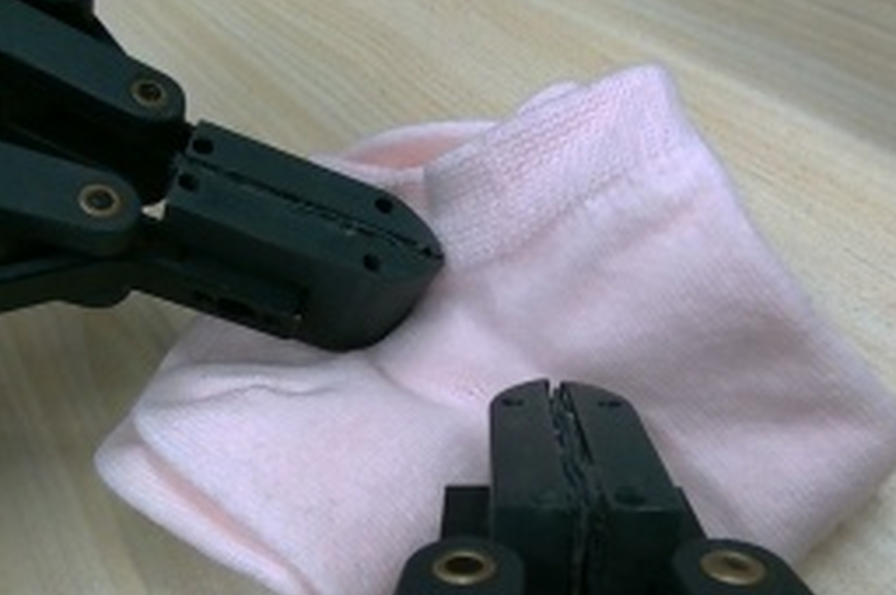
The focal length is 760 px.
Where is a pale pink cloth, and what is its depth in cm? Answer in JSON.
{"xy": [285, 449], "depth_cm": 9.3}
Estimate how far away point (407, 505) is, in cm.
9.1
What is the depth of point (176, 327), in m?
0.156
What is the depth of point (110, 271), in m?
0.102
